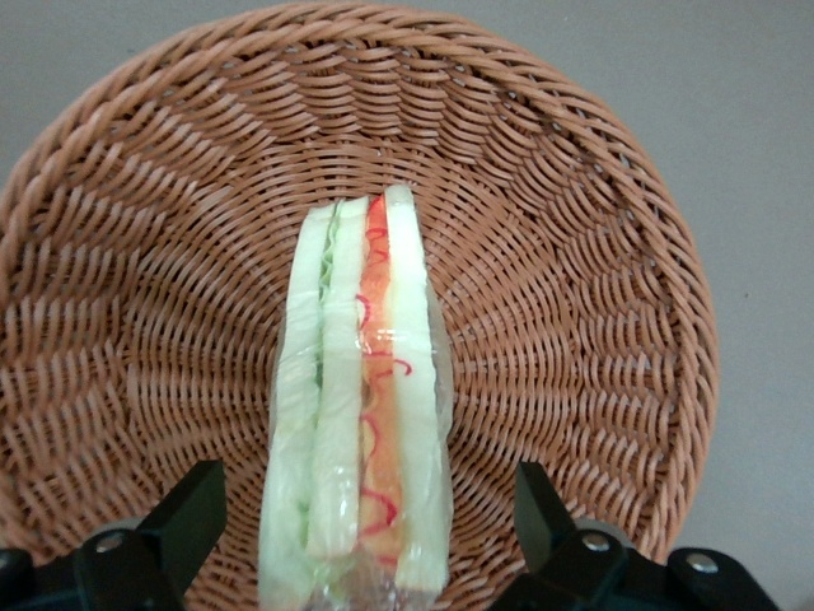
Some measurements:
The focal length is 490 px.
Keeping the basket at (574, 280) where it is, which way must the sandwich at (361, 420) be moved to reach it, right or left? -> right
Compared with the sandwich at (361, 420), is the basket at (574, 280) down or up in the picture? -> up
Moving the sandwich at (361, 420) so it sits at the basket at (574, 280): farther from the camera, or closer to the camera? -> farther
